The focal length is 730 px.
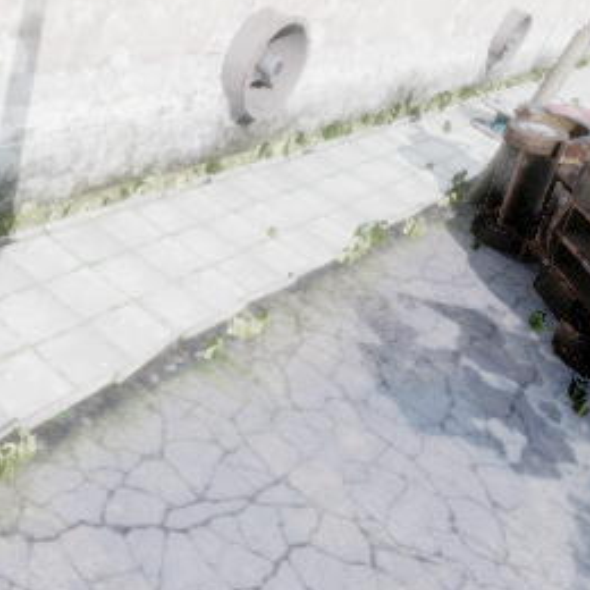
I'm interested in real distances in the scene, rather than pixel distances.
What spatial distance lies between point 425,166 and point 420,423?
11.0 meters

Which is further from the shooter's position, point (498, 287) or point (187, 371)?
point (498, 287)

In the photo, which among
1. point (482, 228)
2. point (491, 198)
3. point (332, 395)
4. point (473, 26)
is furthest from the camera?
point (473, 26)

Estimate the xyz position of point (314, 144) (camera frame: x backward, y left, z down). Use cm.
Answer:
(-1896, -40, -398)

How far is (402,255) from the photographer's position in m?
15.3

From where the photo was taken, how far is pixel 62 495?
24.7ft

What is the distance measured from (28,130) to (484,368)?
8357mm

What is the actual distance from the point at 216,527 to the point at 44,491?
6.20 feet

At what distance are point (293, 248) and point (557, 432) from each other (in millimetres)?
5260

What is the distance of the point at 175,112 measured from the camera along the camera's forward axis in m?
13.7

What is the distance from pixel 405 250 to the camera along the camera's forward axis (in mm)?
15557

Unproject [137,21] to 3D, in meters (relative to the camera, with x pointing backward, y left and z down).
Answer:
(-11.30, 2.60, -4.49)

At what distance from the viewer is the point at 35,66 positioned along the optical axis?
32.8 ft

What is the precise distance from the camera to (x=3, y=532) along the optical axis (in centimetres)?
692

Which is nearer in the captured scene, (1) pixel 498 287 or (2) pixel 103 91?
(2) pixel 103 91

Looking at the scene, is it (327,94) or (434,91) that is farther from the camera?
(434,91)

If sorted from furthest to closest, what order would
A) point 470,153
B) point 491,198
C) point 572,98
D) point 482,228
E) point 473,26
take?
point 572,98 → point 473,26 → point 470,153 → point 491,198 → point 482,228

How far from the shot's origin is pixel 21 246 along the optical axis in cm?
1074

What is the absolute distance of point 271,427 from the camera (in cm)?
962

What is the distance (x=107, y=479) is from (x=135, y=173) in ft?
24.1

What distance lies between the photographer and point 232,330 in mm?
10915

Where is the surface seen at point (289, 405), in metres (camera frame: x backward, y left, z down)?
(-10.13, 0.15, 1.46)

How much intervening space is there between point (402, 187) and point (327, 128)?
2.64 metres
